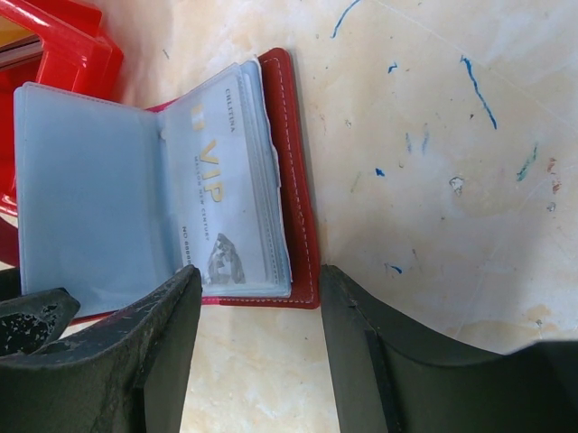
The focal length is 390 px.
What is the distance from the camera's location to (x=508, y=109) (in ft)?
0.381

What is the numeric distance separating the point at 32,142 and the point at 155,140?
0.053 metres

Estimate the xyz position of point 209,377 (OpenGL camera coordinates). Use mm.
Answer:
(-42, -83, -199)

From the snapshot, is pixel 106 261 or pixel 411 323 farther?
pixel 106 261

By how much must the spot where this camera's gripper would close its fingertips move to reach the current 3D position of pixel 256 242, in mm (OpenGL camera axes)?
(-3, 11, -8)

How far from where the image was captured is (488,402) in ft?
0.150

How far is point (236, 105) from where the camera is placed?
158mm

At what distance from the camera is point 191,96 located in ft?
0.571

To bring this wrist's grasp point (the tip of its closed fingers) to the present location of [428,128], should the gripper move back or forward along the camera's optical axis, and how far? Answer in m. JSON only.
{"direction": "back", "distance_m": 0.019}

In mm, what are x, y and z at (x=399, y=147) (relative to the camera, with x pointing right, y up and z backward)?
(38, 24, -135)

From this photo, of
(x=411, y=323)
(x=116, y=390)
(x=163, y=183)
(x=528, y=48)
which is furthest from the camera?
(x=163, y=183)

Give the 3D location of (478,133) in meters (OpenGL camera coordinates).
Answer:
(0.057, 0.025, -0.121)

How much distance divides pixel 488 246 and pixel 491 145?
3.1 cm

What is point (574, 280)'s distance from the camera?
0.110 meters

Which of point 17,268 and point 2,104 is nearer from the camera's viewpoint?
point 17,268

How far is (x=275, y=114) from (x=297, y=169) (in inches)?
0.96

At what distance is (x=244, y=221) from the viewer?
16.0 centimetres

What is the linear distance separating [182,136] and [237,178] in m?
0.039

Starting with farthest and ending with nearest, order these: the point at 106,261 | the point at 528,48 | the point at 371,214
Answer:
1. the point at 106,261
2. the point at 371,214
3. the point at 528,48

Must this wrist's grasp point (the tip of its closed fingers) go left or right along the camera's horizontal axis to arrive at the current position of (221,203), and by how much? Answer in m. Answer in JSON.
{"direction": "left", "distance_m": 0.019}

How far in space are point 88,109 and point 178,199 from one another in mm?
55

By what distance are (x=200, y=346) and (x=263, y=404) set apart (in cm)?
4.5

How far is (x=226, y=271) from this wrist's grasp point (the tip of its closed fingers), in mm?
26

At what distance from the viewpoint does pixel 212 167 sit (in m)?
0.168

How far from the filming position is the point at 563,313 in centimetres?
11.2

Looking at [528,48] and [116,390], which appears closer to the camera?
[116,390]

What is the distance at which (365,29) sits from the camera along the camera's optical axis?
13.9 cm
